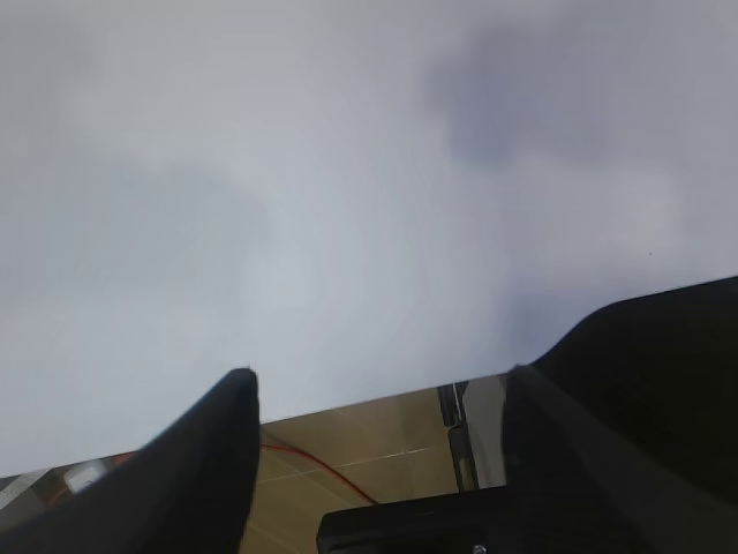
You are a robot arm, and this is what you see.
[INFO] camera range to the spot at pixel (366, 463): 119.8 cm
[INFO] distance from camera to the spot at pixel (111, 221): 30.1 cm
[INFO] less depth (the spot at pixel (324, 503) vs the spot at pixel (315, 90)): the spot at pixel (315, 90)
[INFO] the spot at pixel (362, 282) observed depth: 29.6 cm
[INFO] direct distance the spot at pixel (324, 503)–the spot at pixel (346, 212): 107.9 cm
[INFO] the spot at pixel (346, 212) camera range: 29.3 cm
[INFO] range the spot at pixel (362, 282) to the spot at pixel (366, 463): 99.5 cm
[INFO] the spot at pixel (269, 237) depth: 29.7 cm
